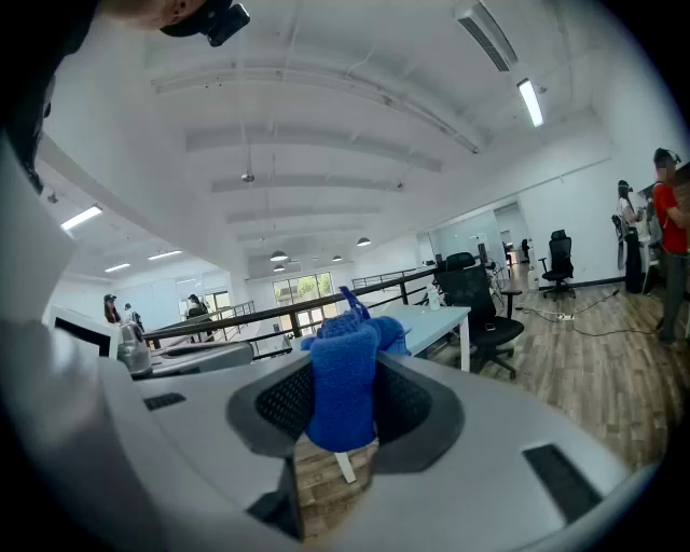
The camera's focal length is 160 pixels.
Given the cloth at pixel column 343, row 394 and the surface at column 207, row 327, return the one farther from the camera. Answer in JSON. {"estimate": "surface at column 207, row 327"}
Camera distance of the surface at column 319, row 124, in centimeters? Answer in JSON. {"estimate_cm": 218.2}
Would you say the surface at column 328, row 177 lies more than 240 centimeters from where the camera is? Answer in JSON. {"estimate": true}
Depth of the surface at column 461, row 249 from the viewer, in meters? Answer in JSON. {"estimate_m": 4.984}
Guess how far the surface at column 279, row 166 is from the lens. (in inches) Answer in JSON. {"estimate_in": 122.2}
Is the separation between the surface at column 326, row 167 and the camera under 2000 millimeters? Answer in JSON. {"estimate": false}
